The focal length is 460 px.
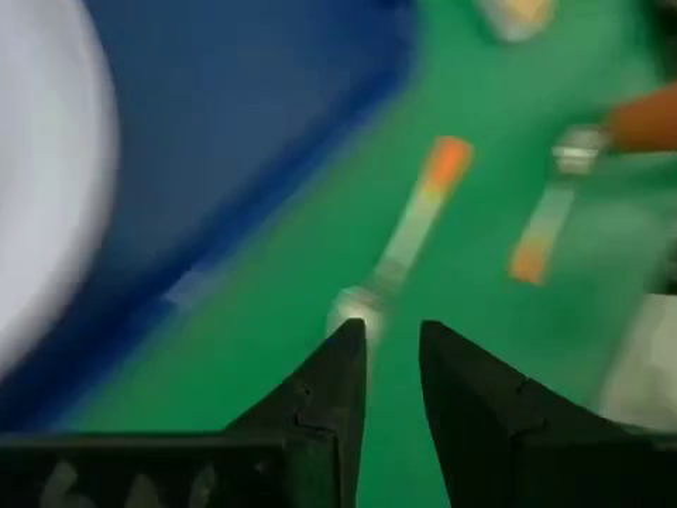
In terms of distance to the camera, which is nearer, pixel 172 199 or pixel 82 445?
pixel 82 445

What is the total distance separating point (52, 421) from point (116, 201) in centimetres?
12.7

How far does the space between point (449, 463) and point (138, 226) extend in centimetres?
25.3

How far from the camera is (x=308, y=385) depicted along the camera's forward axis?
7.2 cm

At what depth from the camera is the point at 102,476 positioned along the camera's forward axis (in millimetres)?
36

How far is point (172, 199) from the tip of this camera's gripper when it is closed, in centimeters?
23.0

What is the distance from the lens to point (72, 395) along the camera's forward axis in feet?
0.826

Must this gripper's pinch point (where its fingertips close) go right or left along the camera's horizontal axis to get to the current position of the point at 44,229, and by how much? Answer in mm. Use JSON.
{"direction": "left", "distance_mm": 175}

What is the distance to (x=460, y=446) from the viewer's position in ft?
0.250

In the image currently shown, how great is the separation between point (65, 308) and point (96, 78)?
0.454ft

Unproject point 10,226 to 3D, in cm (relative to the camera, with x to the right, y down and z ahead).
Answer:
(-17.3, -1.5, 24.5)

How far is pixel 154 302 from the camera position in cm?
28.3

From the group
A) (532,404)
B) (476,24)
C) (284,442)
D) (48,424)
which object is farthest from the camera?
(476,24)

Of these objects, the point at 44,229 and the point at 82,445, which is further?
the point at 44,229

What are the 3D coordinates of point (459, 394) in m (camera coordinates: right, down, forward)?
(0.020, 0.024, 0.076)

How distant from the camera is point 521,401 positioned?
66 millimetres

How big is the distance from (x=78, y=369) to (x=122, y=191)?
10.5cm

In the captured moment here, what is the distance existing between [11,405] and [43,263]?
7.4 cm

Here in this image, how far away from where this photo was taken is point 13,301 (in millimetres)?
241

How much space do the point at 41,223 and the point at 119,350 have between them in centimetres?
8.2

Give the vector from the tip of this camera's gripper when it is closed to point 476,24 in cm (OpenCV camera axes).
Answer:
(12.3, -24.7, 33.8)

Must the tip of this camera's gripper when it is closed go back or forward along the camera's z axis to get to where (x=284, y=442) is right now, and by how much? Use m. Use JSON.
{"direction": "back", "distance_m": 0.074}

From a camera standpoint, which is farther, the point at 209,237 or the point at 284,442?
the point at 209,237

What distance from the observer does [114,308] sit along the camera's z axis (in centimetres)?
27.0

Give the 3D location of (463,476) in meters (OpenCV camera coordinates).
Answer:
(0.021, 0.037, 0.075)

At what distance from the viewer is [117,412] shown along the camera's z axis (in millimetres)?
265

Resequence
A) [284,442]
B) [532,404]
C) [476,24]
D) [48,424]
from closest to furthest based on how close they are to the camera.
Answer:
1. [284,442]
2. [532,404]
3. [48,424]
4. [476,24]
